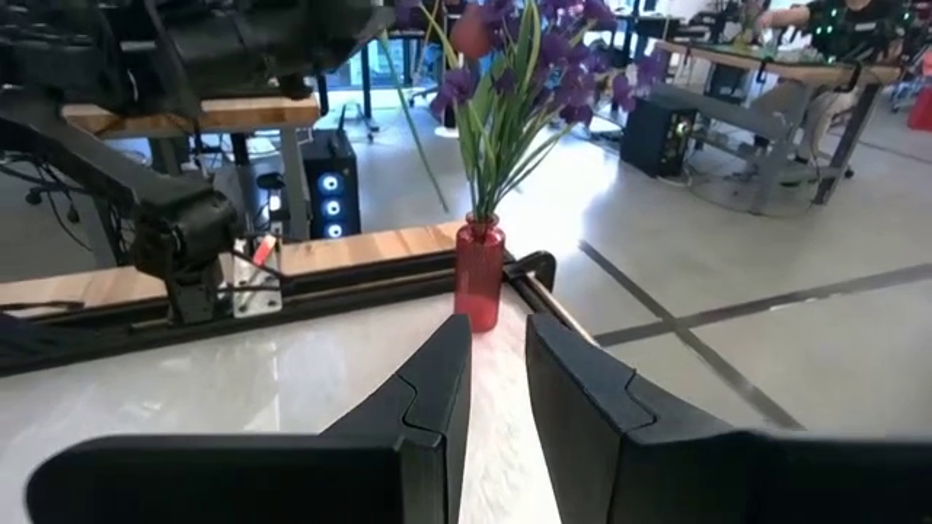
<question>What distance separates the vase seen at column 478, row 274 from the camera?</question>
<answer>48.8 cm</answer>
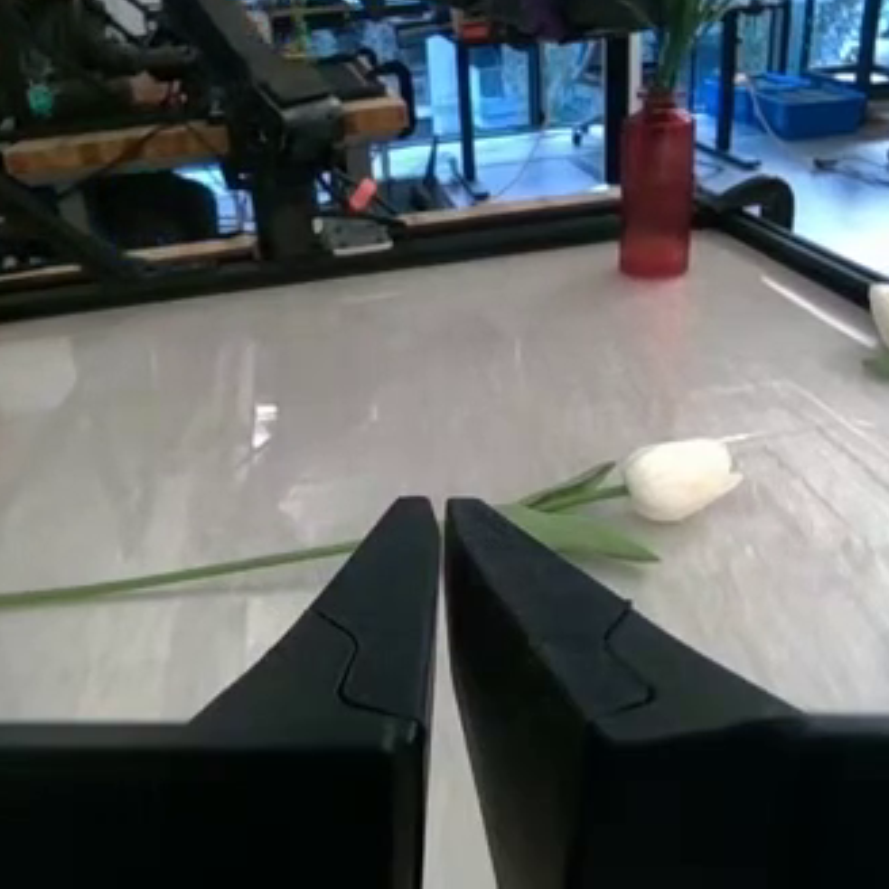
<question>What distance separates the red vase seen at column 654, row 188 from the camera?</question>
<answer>64.2 cm</answer>
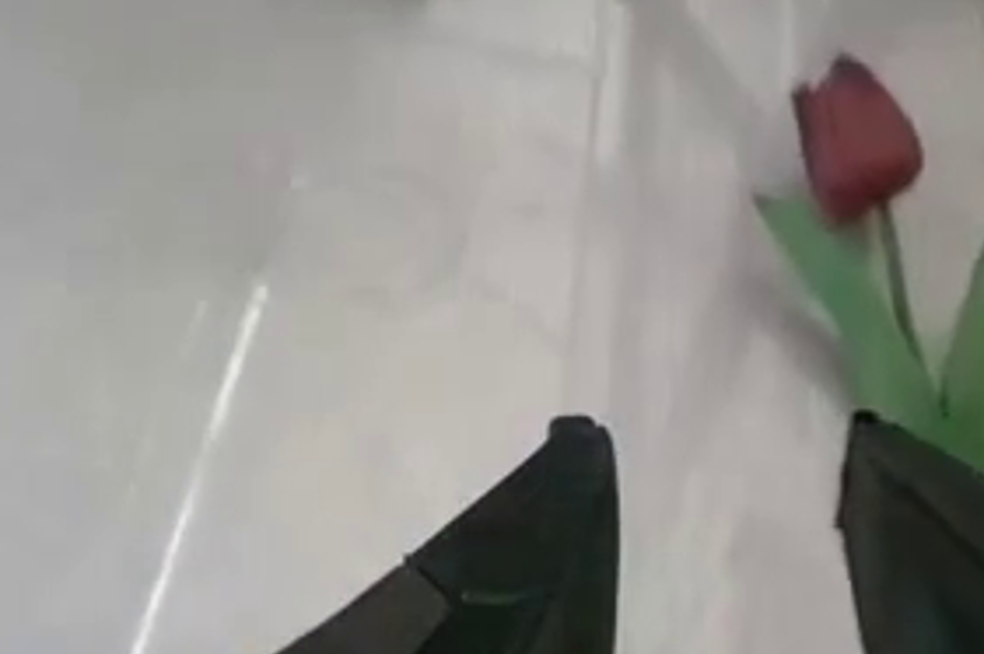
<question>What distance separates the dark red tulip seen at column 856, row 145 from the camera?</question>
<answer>33.3 cm</answer>
